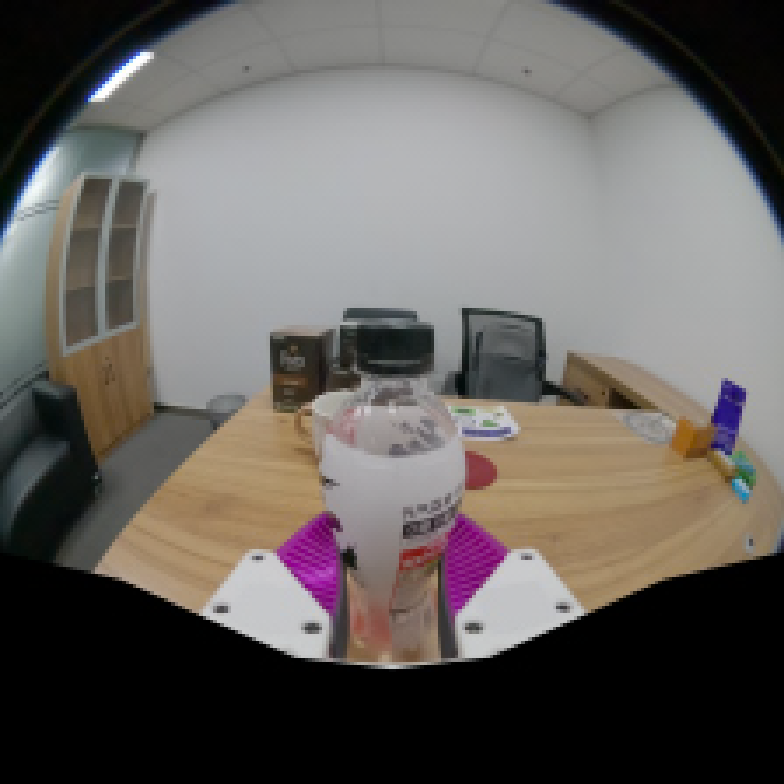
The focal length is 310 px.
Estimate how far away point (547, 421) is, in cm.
58.1
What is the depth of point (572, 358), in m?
1.336
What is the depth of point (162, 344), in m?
1.788
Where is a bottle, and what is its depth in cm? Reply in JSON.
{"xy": [393, 456], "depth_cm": 9.0}
